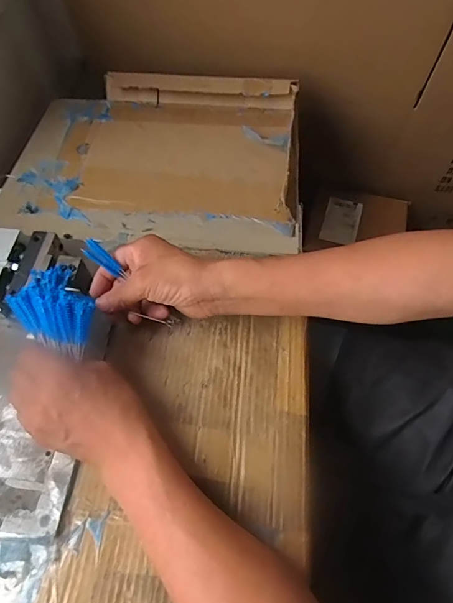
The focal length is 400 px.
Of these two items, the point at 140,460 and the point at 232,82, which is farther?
the point at 232,82

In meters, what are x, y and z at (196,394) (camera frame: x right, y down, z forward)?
(-0.030, 0.094, 0.403)

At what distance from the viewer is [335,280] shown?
0.363 m

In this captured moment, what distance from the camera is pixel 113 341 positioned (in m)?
0.432

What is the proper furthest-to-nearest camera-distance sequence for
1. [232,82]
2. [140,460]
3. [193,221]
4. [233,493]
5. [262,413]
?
[232,82] → [193,221] → [262,413] → [233,493] → [140,460]

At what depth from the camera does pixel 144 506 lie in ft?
1.014

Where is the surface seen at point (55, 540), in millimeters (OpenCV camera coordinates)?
(-146, 204, 339)

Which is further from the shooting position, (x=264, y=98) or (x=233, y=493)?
(x=264, y=98)

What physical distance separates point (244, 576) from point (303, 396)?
0.170m

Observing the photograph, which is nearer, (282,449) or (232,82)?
(282,449)

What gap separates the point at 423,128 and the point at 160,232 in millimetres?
588

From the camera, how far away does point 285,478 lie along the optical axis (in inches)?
14.41

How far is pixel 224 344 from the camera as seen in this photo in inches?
17.00

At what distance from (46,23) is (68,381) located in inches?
29.83

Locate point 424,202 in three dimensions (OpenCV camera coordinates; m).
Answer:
(0.475, -0.238, 0.951)

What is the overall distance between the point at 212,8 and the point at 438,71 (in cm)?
38.5

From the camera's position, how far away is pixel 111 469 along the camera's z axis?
0.331 meters

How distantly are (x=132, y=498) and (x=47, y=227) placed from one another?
36.0 cm

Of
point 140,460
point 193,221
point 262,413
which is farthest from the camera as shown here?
point 193,221

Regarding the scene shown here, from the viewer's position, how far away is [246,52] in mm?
683

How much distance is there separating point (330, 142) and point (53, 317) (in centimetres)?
69.0

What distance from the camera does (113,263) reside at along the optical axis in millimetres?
416

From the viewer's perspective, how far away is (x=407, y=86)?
0.693 m
